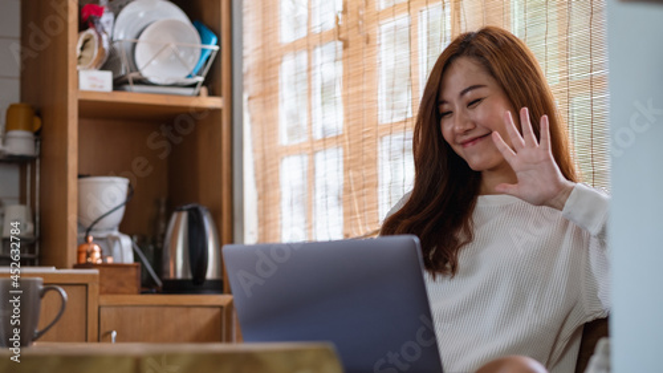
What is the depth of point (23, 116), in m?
2.990
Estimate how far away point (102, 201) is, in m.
2.914
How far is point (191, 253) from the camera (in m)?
2.816
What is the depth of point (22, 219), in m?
2.998
